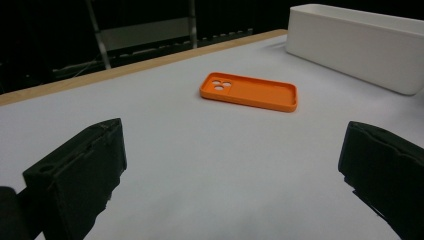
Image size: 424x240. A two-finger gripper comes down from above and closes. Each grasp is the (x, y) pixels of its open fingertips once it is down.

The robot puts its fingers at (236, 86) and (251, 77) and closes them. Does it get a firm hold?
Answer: Yes

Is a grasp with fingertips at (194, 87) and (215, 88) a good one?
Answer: Yes

